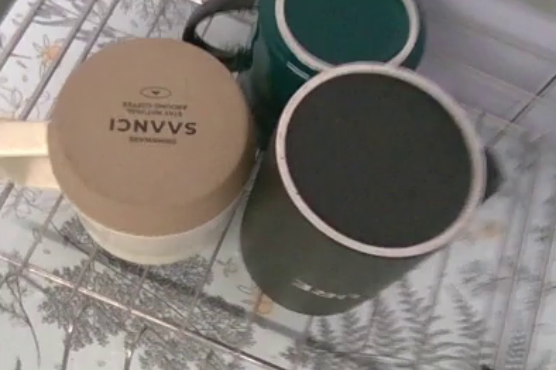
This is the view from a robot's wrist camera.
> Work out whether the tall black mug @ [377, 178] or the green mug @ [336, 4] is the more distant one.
The green mug is farther.
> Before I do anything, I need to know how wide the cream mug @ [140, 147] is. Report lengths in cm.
Around 9.0 cm, I'd say.
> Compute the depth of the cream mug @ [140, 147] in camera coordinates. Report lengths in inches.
10.0 in.
